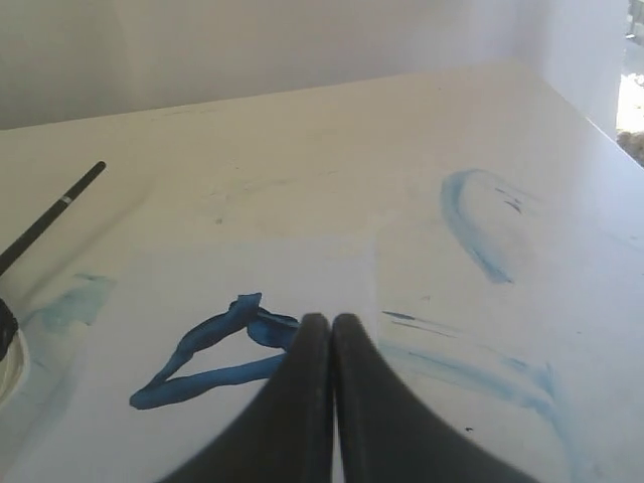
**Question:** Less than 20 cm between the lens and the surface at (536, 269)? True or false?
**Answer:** False.

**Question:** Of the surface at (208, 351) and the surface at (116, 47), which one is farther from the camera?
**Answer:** surface at (116, 47)

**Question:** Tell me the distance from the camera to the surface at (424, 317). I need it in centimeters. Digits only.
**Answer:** 33.0

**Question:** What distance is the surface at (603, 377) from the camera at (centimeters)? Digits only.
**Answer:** 27.7

